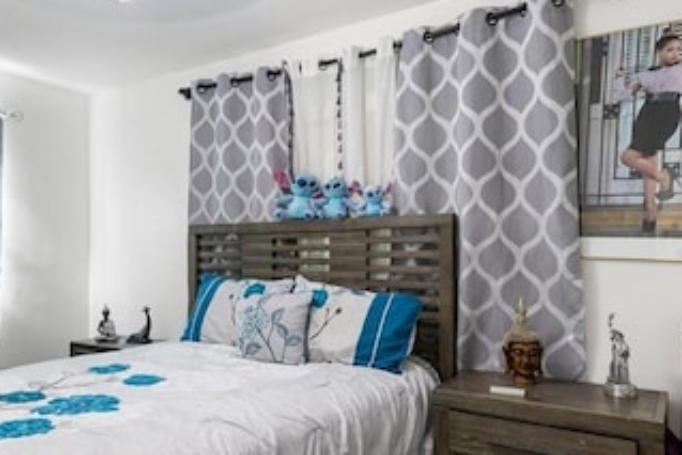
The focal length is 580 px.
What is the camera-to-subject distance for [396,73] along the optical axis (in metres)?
3.01

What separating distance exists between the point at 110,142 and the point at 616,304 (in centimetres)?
336

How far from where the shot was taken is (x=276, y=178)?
128 inches

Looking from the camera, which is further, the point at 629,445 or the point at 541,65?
the point at 541,65

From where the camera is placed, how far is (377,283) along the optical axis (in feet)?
9.50

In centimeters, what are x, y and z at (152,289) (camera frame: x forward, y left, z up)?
(384, 131, -43)

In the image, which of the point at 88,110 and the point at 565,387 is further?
the point at 88,110

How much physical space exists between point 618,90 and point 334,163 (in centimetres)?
131

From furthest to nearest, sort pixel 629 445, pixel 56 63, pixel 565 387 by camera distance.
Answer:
pixel 56 63 > pixel 565 387 > pixel 629 445

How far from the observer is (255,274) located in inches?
127

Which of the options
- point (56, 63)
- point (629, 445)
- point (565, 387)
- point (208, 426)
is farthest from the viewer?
point (56, 63)

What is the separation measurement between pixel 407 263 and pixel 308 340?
25.4 inches

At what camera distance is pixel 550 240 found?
2.61 metres

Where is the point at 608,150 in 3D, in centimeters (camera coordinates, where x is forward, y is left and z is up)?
(259, -105, 30)

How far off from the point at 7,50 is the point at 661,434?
3.72 m

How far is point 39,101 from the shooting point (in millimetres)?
3822

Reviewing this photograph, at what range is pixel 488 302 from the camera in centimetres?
271

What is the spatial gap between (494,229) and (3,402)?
6.83ft

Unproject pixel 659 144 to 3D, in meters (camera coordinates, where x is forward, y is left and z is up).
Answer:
(2.50, -1.19, 0.31)

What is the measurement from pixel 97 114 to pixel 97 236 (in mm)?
921

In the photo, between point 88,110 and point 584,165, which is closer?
point 584,165

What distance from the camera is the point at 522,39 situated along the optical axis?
2.71 m

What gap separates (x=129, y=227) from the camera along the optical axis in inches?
157
